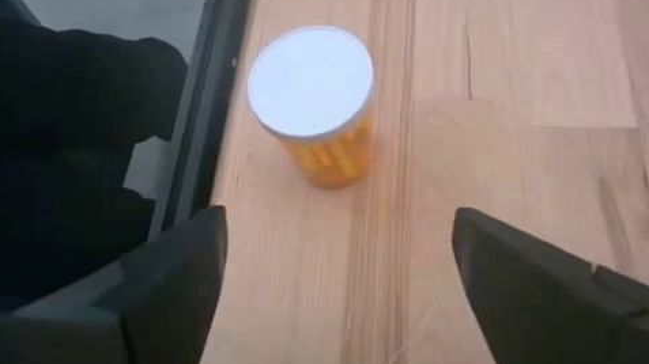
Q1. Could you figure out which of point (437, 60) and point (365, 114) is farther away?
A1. Point (437, 60).

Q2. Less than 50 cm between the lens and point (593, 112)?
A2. Yes.

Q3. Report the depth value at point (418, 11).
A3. 24.3 cm.

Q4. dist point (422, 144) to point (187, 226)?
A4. 14.5 cm.

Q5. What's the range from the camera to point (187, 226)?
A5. 9.1 cm.

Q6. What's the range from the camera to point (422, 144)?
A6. 21.2 cm.

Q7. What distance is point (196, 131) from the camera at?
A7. 23.7 cm.

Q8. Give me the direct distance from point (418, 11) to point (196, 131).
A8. 14.0 cm.

